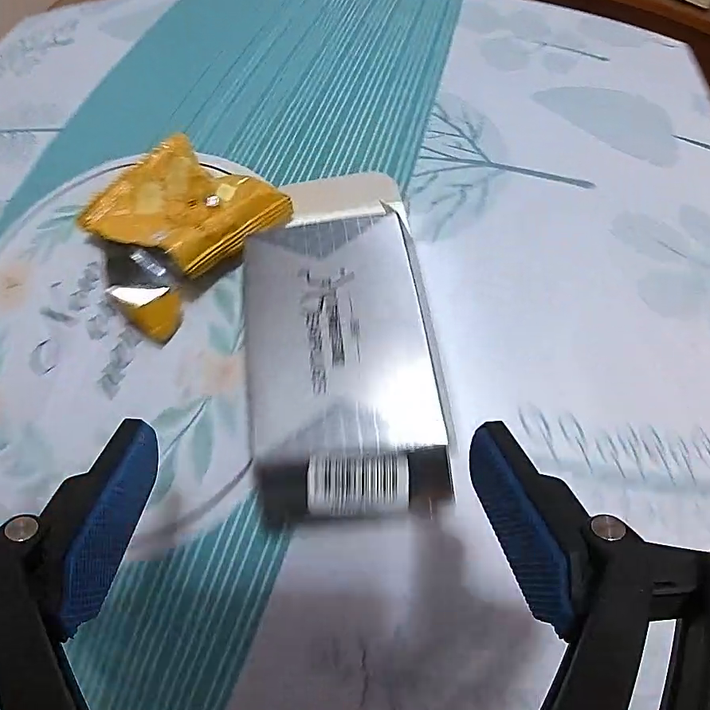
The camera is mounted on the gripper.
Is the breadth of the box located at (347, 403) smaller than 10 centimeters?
Yes.
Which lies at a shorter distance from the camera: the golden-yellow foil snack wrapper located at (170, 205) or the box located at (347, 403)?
box
